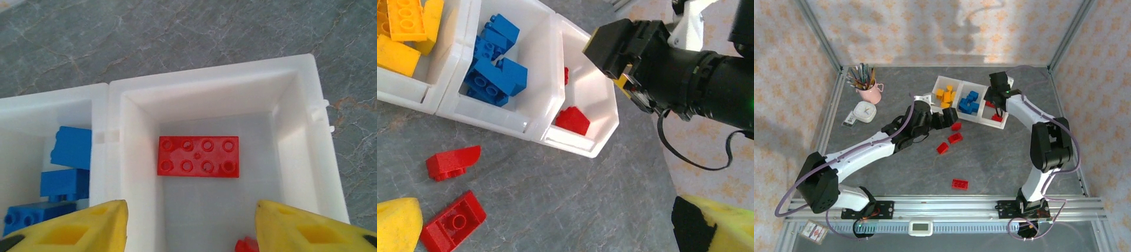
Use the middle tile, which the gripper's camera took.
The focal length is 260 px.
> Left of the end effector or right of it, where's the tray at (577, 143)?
right
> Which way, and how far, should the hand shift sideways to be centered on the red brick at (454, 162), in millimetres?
88mm to the left
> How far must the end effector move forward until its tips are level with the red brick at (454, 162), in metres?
0.134m
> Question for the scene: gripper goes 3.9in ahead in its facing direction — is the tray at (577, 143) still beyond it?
yes
